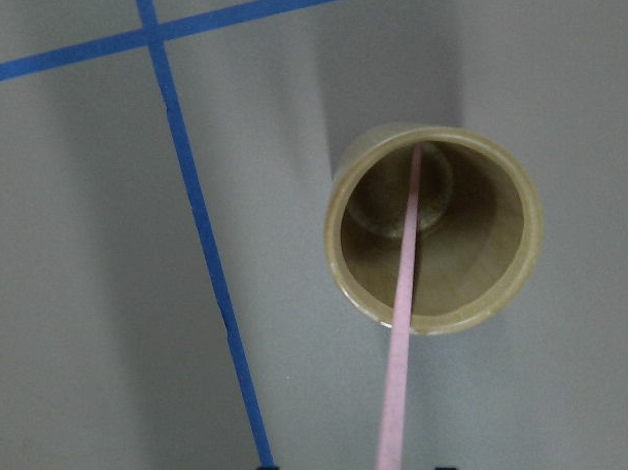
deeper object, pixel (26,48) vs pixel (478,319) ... Pixel (26,48)
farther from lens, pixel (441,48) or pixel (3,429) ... Pixel (3,429)
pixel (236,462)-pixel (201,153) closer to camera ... Pixel (201,153)
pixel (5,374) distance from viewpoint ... 362 mm
